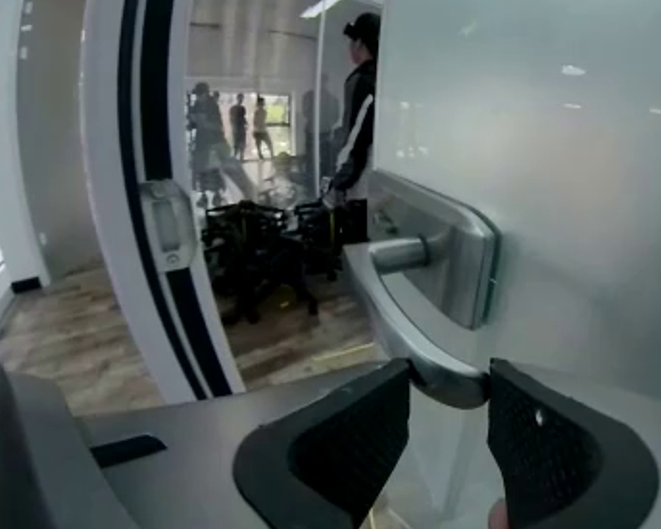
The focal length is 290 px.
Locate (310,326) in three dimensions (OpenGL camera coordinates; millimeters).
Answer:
(-124, -359, -1779)

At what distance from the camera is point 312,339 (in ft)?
5.483

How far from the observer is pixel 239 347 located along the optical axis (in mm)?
1655

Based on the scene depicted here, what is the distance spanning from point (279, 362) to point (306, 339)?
208 millimetres

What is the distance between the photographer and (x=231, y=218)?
2.091 metres

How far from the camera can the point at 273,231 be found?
2.081 m

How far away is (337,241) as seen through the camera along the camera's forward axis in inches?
89.96

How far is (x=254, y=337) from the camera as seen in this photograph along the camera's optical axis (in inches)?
67.65

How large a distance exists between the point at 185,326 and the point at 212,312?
2.7 cm

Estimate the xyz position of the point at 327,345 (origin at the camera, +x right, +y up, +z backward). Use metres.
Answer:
(-0.026, -0.436, -1.623)

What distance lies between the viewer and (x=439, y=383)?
0.335 feet

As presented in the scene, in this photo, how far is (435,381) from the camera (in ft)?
0.337

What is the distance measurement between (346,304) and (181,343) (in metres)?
1.693

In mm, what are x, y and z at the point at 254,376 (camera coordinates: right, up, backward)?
(-384, -538, -1472)

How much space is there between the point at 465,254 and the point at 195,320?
0.802 ft

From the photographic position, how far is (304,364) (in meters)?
1.515
